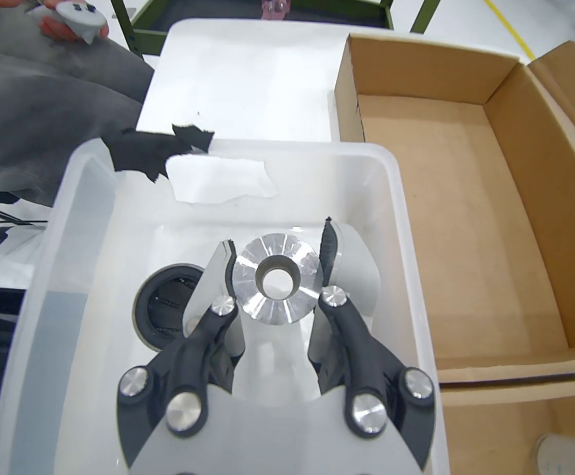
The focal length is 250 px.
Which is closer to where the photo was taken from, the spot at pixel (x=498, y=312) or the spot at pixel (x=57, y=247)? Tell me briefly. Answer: Looks like the spot at pixel (x=57, y=247).
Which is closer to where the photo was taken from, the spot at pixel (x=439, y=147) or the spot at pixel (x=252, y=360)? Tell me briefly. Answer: Looks like the spot at pixel (x=252, y=360).
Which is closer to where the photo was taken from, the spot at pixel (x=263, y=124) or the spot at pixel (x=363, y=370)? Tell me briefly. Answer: Looks like the spot at pixel (x=363, y=370).
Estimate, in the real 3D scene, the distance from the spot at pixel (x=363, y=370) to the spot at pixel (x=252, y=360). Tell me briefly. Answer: Best guess: 15.2 cm.
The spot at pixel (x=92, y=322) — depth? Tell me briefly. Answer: I'd estimate 19.5 cm.
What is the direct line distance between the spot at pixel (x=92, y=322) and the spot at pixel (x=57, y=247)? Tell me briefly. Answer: Around 10.3 cm.
